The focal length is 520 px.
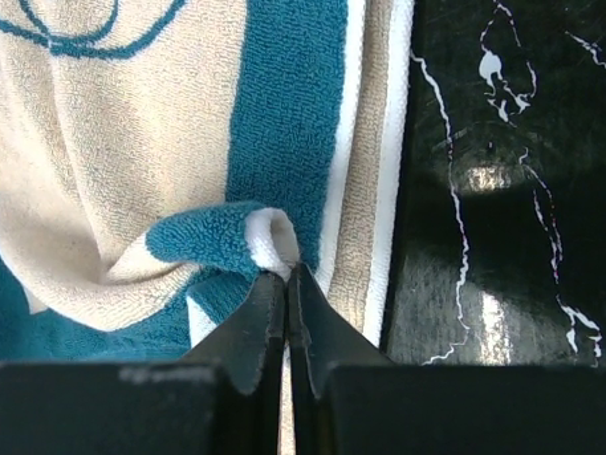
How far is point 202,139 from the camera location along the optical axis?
0.199 m

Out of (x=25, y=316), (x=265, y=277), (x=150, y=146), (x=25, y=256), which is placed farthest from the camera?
(x=25, y=316)

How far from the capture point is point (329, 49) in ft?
0.514

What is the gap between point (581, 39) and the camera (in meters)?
0.122

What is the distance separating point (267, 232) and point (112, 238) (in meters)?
0.118

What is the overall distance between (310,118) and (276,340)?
9.3 cm

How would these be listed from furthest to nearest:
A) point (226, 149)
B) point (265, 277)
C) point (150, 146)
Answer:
point (150, 146) → point (226, 149) → point (265, 277)

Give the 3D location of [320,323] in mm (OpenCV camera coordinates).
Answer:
(3, 18, 98)

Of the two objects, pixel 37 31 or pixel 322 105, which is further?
pixel 37 31

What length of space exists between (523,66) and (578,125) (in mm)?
20

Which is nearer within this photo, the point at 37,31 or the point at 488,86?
the point at 488,86

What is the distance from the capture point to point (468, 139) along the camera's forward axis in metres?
0.145

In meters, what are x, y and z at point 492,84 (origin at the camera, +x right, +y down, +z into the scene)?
(0.050, -0.038, 0.137)

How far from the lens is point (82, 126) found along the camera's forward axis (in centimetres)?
23.2

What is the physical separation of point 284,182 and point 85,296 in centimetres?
13.2

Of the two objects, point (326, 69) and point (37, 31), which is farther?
point (37, 31)

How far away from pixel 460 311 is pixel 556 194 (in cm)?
4.5

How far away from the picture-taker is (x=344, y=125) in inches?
6.33

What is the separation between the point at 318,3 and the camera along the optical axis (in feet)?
0.505

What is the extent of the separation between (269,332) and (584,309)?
0.089 meters

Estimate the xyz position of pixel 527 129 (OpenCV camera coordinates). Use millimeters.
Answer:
(58, -25, 134)

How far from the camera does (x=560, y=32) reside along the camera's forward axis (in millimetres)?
124

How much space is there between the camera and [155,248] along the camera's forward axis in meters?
0.189
